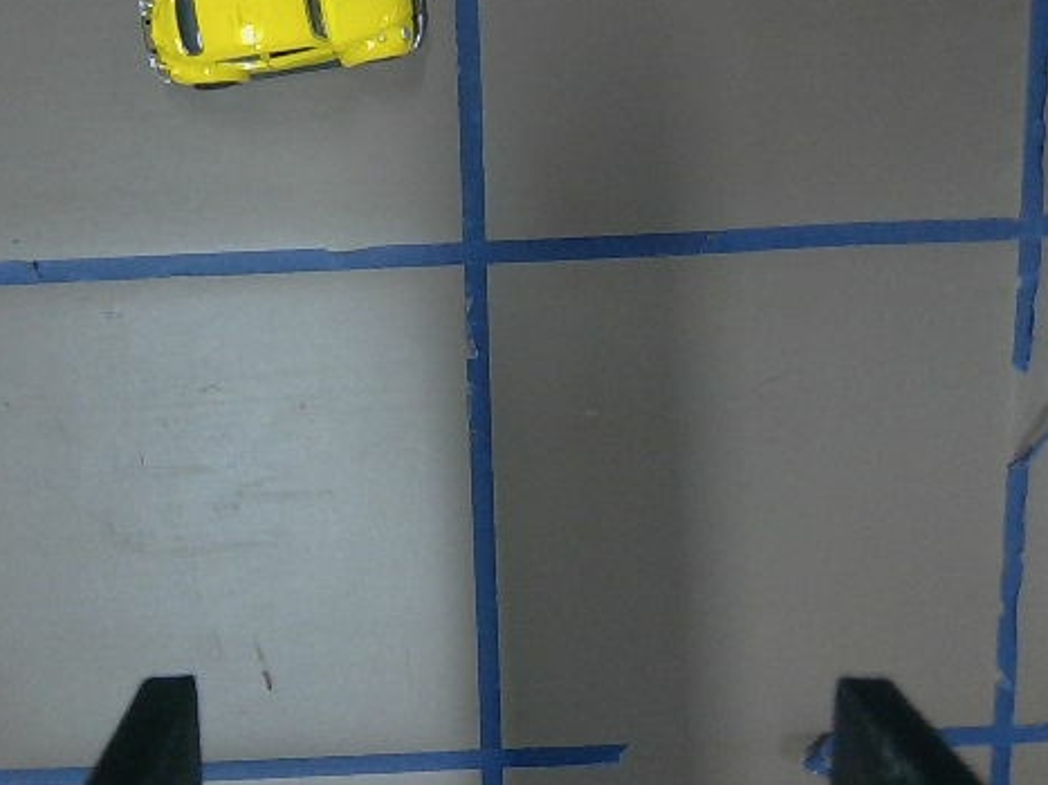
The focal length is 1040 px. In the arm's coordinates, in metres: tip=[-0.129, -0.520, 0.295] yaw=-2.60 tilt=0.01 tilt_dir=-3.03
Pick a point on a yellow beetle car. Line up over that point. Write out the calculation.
Yellow beetle car: at (225, 23)
Spot straight below the gripper: (455, 378)
Offset right in the picture ≈ -0.087 m
Offset up in the picture ≈ 0.149 m
Picture right, in the arm's axes = (cos(yaw), sin(yaw)) = (cos(-2.60), sin(-2.60)) = (-0.857, -0.516)
Picture up, in the arm's axes = (-sin(yaw), cos(yaw)) = (0.516, -0.857)
Move = offset right × picture right + offset up × picture up = -0.087 × (-0.857, -0.516) + 0.149 × (0.516, -0.857) = (0.151, -0.083) m
New position = tip + move = (-0.129, -0.520) + (0.151, -0.083) = (0.022, -0.603) m
Length of the move = √(0.151² + (-0.083)²) = 0.172 m
Lined up already (within 0.02 m)? 0.172 ≥ 0.02, so no
